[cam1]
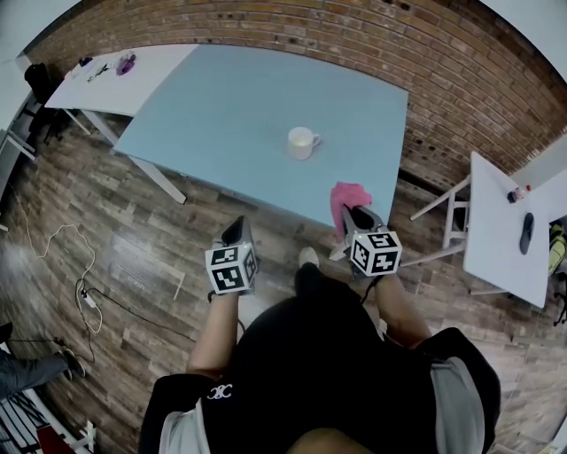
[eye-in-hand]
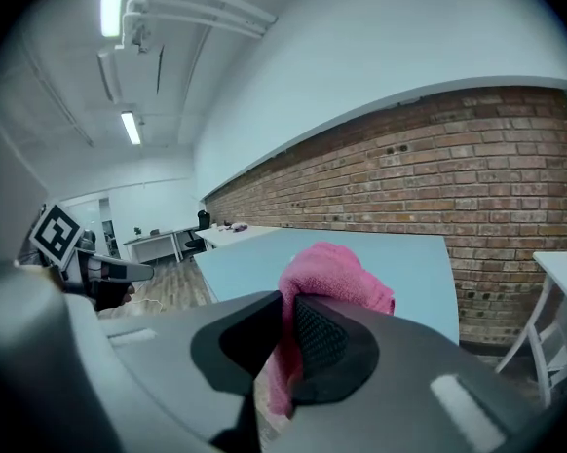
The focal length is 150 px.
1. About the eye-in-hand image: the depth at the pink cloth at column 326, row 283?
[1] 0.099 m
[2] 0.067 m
[1] 0.099 m
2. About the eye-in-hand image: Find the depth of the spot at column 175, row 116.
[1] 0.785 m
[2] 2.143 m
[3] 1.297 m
[2] 2.143 m
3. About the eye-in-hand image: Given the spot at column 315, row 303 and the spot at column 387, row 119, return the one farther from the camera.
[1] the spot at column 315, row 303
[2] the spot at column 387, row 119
[2] the spot at column 387, row 119
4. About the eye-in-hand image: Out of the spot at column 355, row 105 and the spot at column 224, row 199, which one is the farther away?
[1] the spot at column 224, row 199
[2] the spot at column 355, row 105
[1] the spot at column 224, row 199
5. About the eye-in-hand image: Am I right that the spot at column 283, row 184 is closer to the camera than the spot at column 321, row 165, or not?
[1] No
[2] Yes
[1] No
